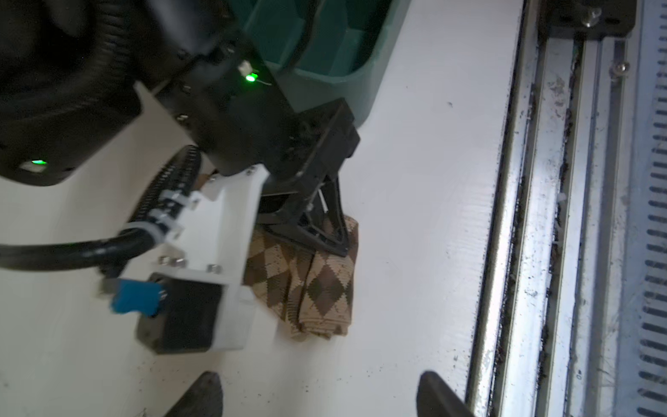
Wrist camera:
**The surface at (x=345, y=298) is how far from the sock at (x=310, y=280) (inches)?**
1.1 inches

**How far off is the surface at (x=403, y=33) from whoever took this picture (inches)?**
12.1 inches

**Depth to the sock at (x=310, y=280), please. In inches, please.**
8.4 inches

**Which is nearer in depth, the surface at (x=268, y=83) or the surface at (x=395, y=273)?**
The surface at (x=268, y=83)

